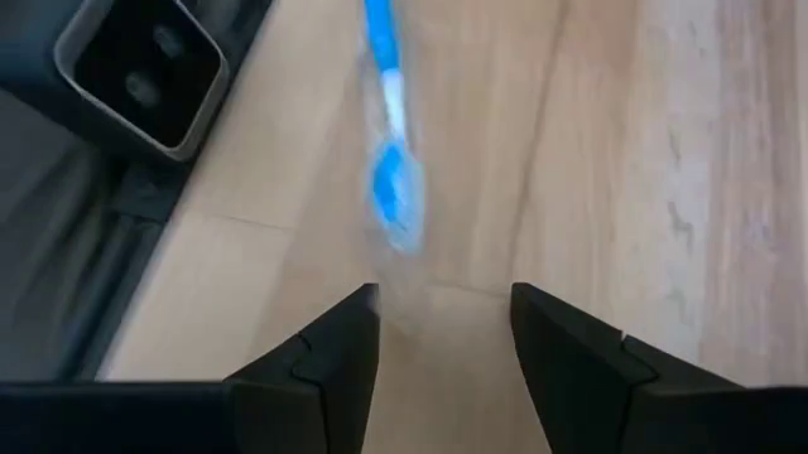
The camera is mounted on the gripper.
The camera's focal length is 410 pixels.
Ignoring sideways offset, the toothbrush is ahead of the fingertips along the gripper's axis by 27 mm.
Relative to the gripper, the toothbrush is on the left.
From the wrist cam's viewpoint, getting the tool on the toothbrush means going up.
